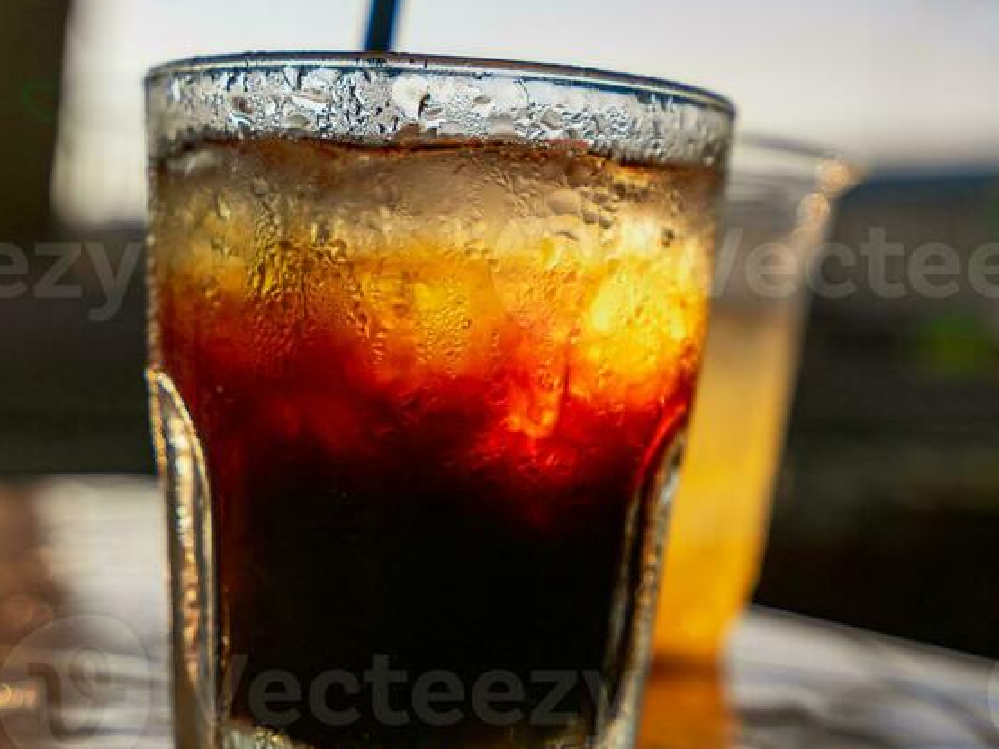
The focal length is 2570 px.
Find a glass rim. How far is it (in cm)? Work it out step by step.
Pixel: (458, 67)
Edge pixels: (150, 67), (733, 105)
Size in the image = sqrt((733 - 150)^2 + (105 - 67)^2) = 584 px
Real size ≈ 8.1 cm
Depth = focal length * real size / size in the image = 2570 * 8.1 / 584 = 35.6 cm
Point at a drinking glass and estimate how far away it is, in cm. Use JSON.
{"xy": [418, 427], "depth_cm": 36.2}
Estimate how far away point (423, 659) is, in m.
0.357
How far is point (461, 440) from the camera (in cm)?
36.2
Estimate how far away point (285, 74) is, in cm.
35.7
